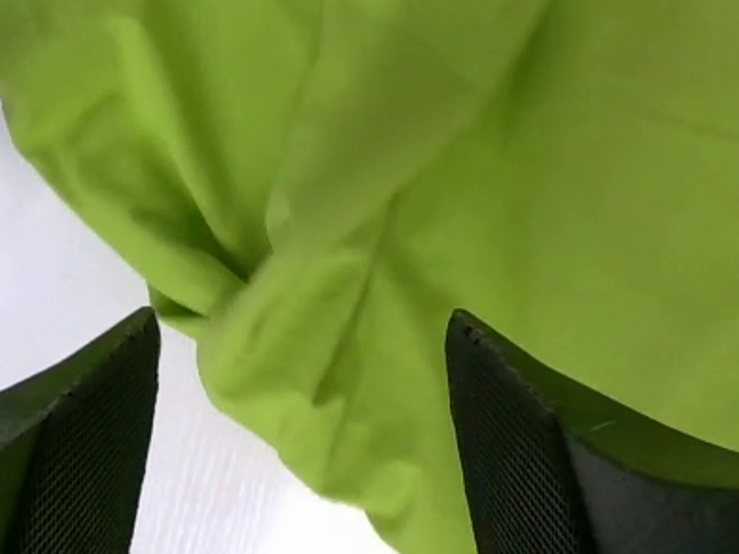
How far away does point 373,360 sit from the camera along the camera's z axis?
0.868ft

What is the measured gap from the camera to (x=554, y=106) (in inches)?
9.24

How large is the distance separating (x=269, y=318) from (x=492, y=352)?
14.2 cm

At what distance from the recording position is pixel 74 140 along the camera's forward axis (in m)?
0.260

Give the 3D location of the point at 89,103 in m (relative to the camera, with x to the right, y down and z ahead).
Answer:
(-0.101, -0.063, 0.254)

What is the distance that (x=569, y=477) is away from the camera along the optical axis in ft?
0.290

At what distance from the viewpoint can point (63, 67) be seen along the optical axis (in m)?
0.247

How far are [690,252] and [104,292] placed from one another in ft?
0.752

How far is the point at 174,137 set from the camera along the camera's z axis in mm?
255

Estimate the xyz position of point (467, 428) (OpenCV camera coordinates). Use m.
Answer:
(0.017, 0.026, 0.134)

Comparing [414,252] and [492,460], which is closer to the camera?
[492,460]

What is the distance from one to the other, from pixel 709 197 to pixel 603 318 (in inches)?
1.94

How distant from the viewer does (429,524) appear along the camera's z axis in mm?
280

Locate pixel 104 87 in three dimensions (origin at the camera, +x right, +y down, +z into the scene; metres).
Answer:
(-0.095, -0.068, 0.252)

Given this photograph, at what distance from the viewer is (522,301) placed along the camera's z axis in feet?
0.833

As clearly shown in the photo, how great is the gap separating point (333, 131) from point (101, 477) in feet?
0.499

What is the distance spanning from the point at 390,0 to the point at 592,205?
3.56 inches

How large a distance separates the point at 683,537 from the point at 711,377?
0.193m

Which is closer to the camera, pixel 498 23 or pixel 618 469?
pixel 618 469

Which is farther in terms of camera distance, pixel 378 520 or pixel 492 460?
pixel 378 520

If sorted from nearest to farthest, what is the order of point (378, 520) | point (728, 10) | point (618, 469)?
point (618, 469)
point (728, 10)
point (378, 520)

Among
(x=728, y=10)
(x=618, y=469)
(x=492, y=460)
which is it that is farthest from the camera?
(x=728, y=10)

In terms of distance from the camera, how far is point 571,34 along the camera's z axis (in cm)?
22.7
